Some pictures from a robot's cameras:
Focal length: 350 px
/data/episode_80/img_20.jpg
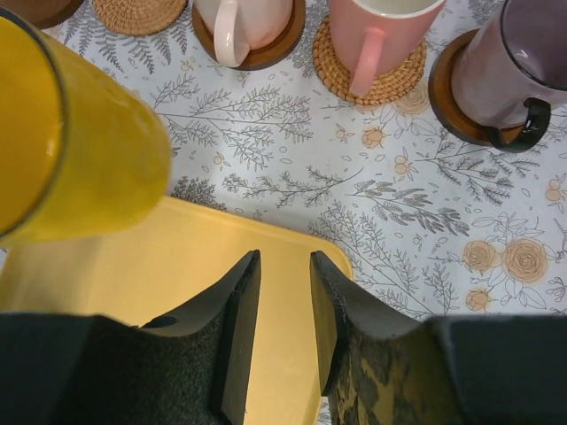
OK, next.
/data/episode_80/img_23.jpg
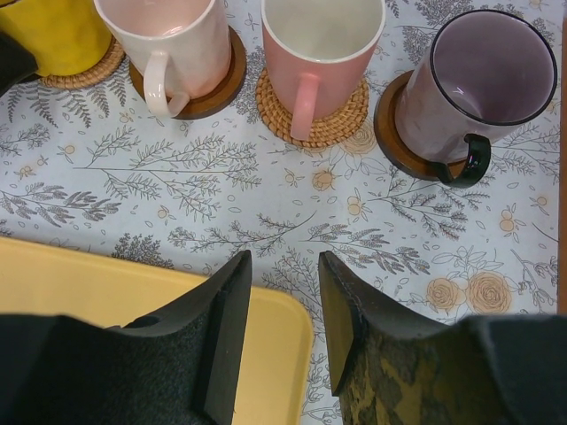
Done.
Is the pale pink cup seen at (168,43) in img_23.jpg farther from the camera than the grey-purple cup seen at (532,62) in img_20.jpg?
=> No.
